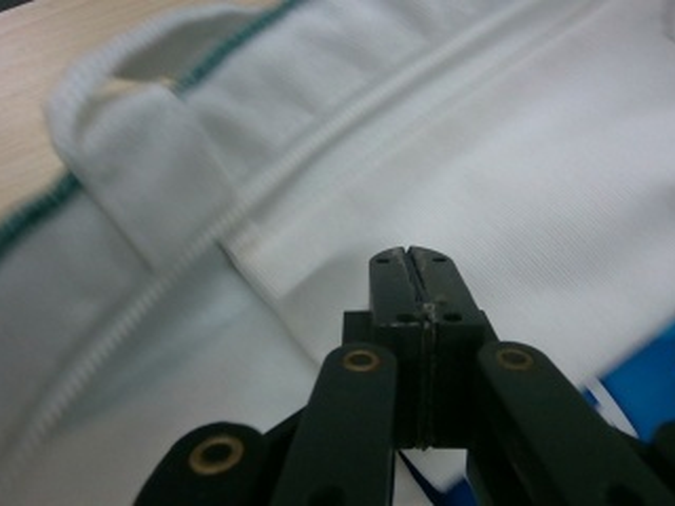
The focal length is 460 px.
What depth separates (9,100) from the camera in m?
0.244

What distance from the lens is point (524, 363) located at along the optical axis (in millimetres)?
70

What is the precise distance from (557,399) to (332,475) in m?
0.032

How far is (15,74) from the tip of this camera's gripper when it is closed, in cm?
25.2

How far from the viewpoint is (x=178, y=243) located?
0.561 feet

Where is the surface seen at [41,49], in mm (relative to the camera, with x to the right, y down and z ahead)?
(-160, -111, 260)

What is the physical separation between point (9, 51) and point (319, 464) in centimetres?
29.8

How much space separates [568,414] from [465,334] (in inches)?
0.89

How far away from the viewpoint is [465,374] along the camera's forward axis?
77 mm

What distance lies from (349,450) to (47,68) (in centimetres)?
28.0

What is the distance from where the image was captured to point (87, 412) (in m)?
0.167

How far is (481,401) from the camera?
0.069 meters

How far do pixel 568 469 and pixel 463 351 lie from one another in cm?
3.0

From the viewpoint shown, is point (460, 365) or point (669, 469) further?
point (460, 365)

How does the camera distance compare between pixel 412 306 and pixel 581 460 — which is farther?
pixel 412 306

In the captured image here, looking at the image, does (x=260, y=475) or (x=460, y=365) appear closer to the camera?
(x=260, y=475)

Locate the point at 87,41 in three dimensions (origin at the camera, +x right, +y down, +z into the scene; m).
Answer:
(-0.138, -0.118, 0.264)

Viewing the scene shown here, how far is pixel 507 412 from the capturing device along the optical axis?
60 mm

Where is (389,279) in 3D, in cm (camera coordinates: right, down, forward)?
(1.1, 0.6, 9.6)

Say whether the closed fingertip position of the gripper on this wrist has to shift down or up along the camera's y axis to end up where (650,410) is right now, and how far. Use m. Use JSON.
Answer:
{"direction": "down", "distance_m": 0.037}

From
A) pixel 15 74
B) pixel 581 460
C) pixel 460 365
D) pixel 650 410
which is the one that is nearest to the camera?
pixel 581 460

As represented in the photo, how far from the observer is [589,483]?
1.82 inches

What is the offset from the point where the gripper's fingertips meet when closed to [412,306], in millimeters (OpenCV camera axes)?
(-4, 2, -28)

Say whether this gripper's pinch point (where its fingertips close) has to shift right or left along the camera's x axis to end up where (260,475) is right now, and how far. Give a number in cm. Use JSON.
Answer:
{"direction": "left", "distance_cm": 2.7}

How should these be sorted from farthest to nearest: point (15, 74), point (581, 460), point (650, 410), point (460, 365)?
point (15, 74)
point (650, 410)
point (460, 365)
point (581, 460)

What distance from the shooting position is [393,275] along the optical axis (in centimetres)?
10.0
